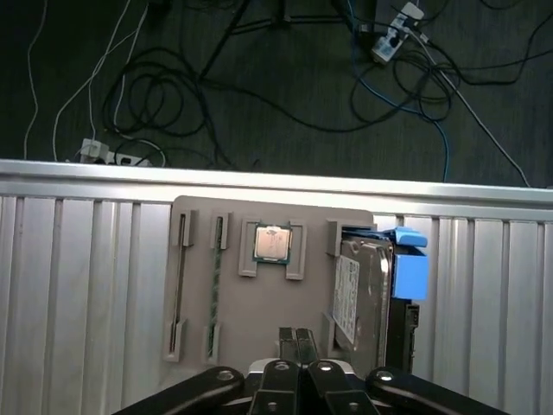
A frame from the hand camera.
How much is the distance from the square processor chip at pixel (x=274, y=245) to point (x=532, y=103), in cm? Approximately 135.4 cm.
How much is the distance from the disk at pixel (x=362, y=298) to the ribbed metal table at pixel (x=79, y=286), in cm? Approximately 28.5 cm.
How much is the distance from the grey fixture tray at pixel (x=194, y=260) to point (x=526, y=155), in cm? Approximately 134.8 cm.
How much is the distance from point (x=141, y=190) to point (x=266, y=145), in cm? Approximately 86.7 cm.
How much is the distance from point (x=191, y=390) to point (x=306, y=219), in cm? Approximately 25.9 cm.
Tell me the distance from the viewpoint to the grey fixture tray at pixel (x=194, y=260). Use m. Approximately 0.347 m.
